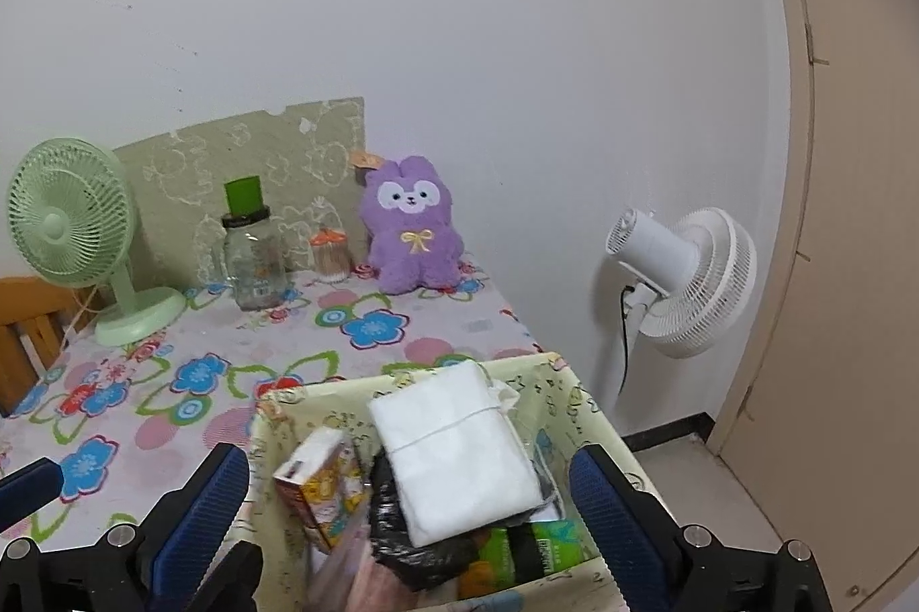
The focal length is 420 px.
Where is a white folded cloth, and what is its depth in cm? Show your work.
Pixel: (458, 450)
Opposite edges: (392, 470), (516, 430)
Size in the image = √((516 - 392)² + (470 - 430)²) = 130 px
Real size ≈ 6.9 cm
Depth = focal length × real size / size in the image = 420 × 6.9 / 130 = 22.3 cm
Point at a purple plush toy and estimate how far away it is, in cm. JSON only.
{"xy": [411, 236], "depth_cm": 56.5}
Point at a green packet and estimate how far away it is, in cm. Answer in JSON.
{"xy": [536, 549], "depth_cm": 20.6}
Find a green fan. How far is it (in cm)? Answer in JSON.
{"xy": [74, 236], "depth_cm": 39.2}
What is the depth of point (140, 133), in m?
0.533
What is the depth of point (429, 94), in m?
0.587
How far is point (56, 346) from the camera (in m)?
0.651
